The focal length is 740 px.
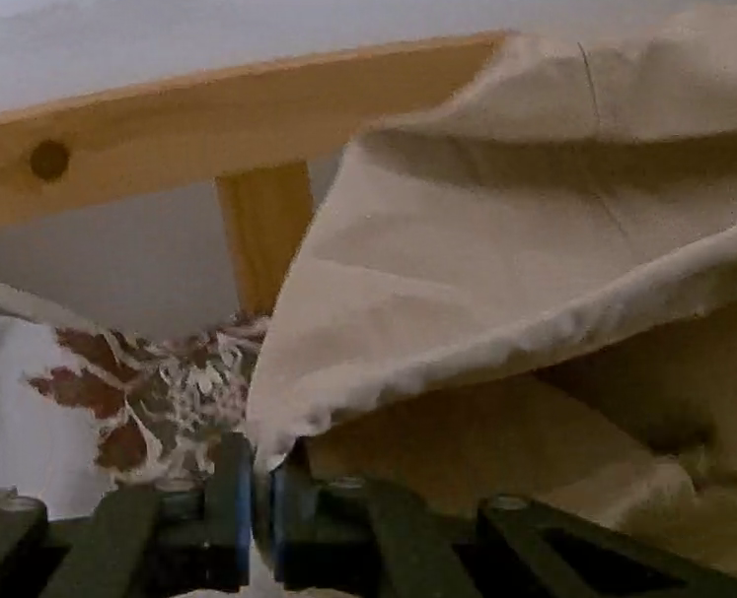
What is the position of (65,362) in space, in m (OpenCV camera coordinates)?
(-0.138, 0.030, 0.316)

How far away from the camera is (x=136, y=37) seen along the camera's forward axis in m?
0.393

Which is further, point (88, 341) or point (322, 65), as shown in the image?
point (322, 65)

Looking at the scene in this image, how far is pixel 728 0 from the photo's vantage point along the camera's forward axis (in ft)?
1.875

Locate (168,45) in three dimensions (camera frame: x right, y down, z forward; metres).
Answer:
(-0.115, -0.149, 0.401)

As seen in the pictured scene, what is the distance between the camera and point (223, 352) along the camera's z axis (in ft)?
1.153

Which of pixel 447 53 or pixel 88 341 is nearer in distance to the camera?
pixel 88 341

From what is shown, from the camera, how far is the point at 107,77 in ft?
1.278

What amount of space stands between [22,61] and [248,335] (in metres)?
0.205

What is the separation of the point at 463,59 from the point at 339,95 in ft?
0.264

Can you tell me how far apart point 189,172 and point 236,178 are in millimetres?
25

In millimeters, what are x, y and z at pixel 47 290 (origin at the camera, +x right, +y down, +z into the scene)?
(-164, -4, 353)

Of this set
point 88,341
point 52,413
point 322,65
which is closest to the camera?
point 52,413

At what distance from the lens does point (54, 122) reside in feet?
1.080

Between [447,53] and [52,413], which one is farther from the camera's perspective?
[447,53]

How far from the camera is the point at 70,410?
0.297m

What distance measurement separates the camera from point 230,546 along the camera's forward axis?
9.0 centimetres

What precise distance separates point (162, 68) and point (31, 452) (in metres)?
0.238

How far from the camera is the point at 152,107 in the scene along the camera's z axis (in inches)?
13.66

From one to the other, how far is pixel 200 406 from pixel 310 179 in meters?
0.142

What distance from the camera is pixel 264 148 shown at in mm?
375

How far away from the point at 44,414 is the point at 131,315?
9.4 centimetres

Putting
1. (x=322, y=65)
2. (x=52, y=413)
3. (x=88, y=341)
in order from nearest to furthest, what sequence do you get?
(x=52, y=413) < (x=88, y=341) < (x=322, y=65)
